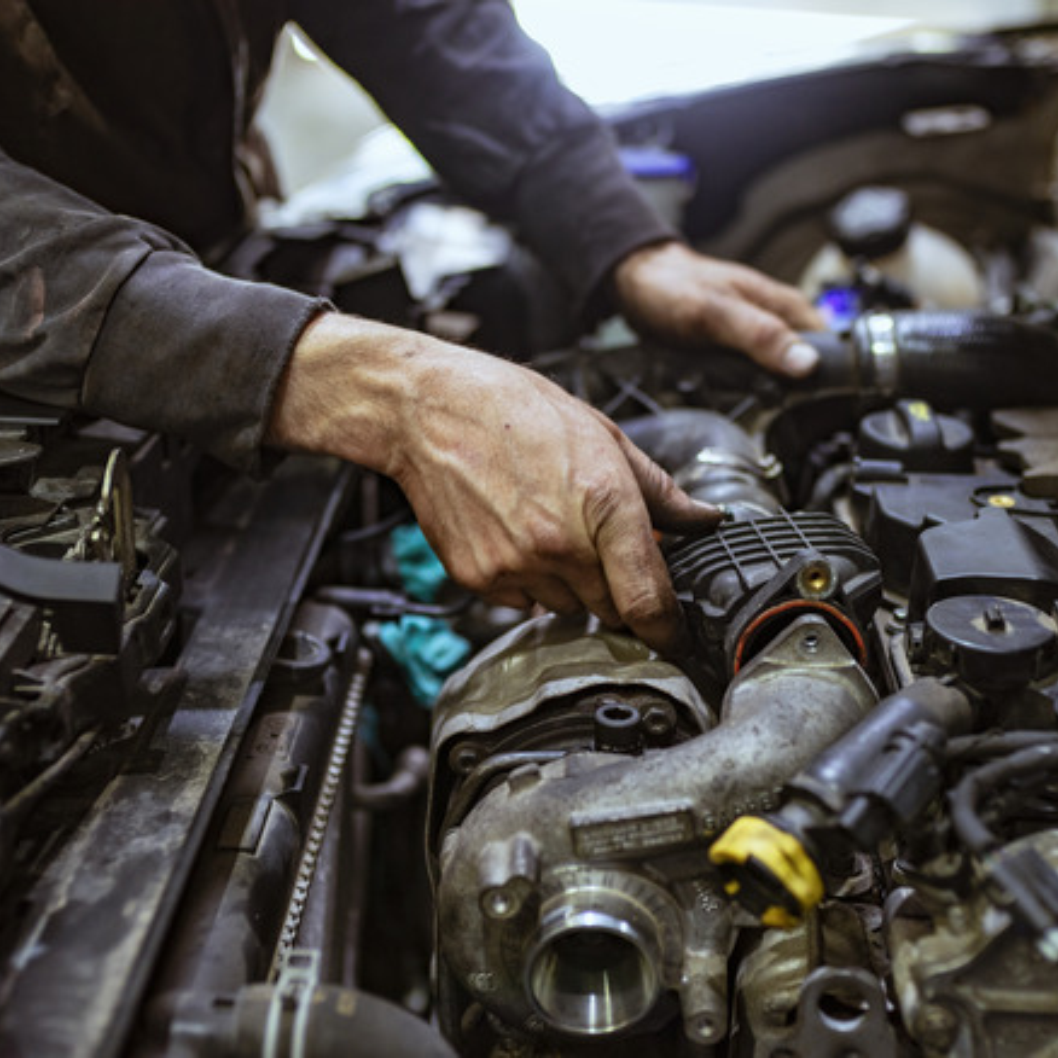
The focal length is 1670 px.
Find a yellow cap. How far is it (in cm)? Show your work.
Position in the image: (771, 865)
Endpoints: (728, 827), (815, 907)
Apparent size = √((815 − 728)² + (907 − 827)²) = 118 px
Real size ≈ 4.3 cm
Depth = focal length × real size / apparent size = 1670 × 4.3 / 118 = 60.9 cm
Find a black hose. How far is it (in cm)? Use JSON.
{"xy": [957, 361], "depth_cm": 97.3}
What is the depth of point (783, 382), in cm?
101.5
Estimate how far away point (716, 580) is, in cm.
76.5
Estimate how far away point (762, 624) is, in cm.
73.4
